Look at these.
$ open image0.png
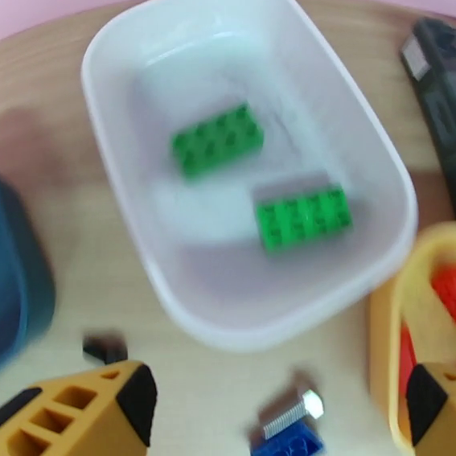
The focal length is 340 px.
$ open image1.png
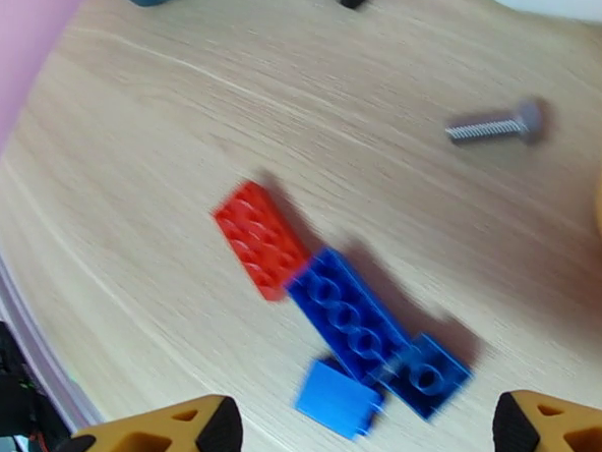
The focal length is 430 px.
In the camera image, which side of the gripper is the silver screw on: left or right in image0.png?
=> right
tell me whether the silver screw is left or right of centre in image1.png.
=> right
